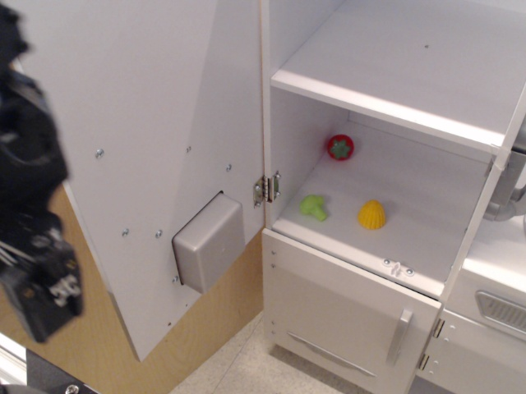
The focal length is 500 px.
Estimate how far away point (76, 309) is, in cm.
23.7
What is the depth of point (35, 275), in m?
0.20
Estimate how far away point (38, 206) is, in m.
0.21
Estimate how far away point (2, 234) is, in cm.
19.4
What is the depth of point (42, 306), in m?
0.22
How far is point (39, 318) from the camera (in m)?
0.22
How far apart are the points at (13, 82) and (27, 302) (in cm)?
8.8
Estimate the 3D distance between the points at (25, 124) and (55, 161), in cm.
2.3
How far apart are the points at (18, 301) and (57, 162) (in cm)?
6.0
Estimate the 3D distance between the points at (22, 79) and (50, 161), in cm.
3.5
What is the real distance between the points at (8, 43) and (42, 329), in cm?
12.0
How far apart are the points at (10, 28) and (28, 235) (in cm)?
7.8
